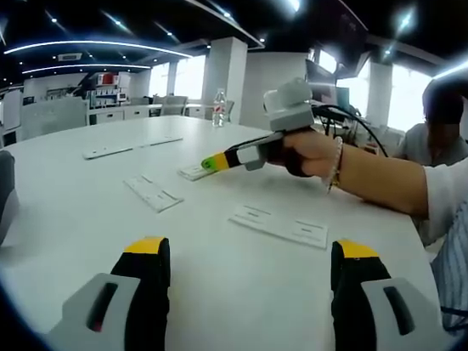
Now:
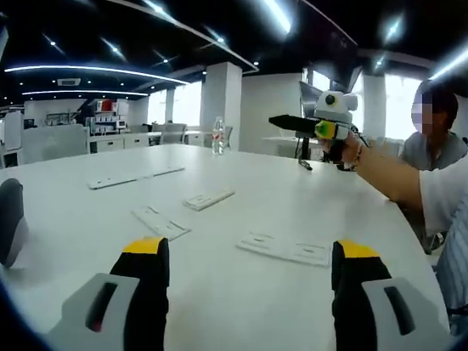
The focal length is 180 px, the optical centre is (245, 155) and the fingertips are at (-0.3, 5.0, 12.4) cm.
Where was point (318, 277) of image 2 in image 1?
[315, 259]
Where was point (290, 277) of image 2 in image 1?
[286, 256]
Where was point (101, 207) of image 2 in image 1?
[94, 177]
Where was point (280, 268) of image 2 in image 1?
[276, 246]
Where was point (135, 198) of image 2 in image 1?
[129, 167]
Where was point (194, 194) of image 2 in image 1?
[190, 163]
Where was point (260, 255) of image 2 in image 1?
[255, 230]
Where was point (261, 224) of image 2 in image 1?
[256, 199]
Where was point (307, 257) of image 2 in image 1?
[304, 237]
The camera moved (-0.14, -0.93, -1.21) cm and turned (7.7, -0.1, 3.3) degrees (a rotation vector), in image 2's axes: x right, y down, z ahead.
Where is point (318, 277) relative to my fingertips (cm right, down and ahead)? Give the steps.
Same point in image 1: (315, 259)
Lens distortion: too large to triangulate
Depth ~ 13.2 cm
Right of the camera ~ 7.0 cm
Down from the camera ~ 11.6 cm
From the fingertips = (right, down, depth) - fingertips = (7.0, 11.6, 13.2) - (-0.3, 5.0, 12.4) = (7.3, 6.6, 0.8) cm
Between the fingers? no
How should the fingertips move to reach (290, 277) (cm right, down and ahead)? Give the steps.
Same point in image 1: (286, 256)
Lens distortion: too large to triangulate
Depth ~ 13.7 cm
Right of the camera ~ 4.3 cm
Down from the camera ~ 11.4 cm
From the fingertips = (right, down, depth) - fingertips = (4.3, 11.4, 13.7) - (-0.3, 5.0, 12.4) = (4.6, 6.4, 1.3) cm
Between the fingers? no
